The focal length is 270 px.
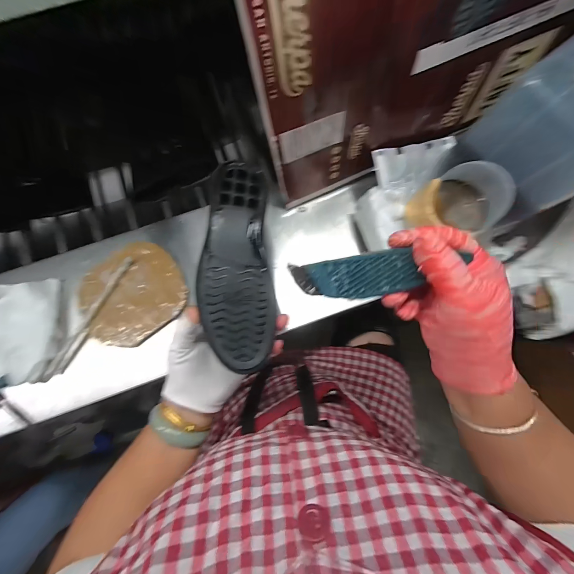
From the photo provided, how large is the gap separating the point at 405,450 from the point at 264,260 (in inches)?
15.70

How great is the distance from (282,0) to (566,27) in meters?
0.370

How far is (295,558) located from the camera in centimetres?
18.2

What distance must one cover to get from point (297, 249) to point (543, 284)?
16.67 inches

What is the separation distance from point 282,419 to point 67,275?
388 mm

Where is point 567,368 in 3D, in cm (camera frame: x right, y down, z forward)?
(76.4, 22.2, 73.6)

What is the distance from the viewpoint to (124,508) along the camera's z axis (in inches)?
10.77

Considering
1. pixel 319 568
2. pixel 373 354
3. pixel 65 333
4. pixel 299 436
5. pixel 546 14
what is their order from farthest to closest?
1. pixel 373 354
2. pixel 65 333
3. pixel 546 14
4. pixel 299 436
5. pixel 319 568

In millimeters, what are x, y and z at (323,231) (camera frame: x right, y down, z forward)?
(85, -127, 620)

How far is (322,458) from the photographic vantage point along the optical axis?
0.242 metres

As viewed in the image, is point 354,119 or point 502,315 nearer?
point 502,315

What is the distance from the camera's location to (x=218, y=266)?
287 mm

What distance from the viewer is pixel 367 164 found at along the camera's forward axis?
411 millimetres

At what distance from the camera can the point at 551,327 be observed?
38.3 cm

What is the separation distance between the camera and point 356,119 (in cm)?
33.4

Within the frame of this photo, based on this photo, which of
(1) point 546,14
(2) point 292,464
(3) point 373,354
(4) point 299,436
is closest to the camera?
(2) point 292,464

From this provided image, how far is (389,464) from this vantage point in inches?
9.25

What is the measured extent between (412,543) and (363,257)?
0.206 metres

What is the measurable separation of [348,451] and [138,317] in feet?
1.087

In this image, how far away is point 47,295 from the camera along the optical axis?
0.404 metres

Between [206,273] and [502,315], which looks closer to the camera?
[502,315]

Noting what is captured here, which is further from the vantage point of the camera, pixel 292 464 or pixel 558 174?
pixel 558 174

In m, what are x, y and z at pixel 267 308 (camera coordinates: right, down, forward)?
(-0.022, 0.024, 0.296)
